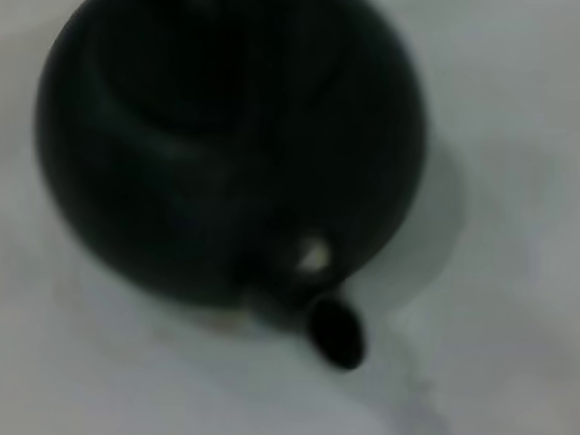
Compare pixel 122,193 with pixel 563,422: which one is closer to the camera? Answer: pixel 122,193
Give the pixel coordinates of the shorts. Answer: No shorts in view.
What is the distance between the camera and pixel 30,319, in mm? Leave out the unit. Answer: 284
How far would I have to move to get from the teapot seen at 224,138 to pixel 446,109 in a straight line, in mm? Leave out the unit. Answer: 137
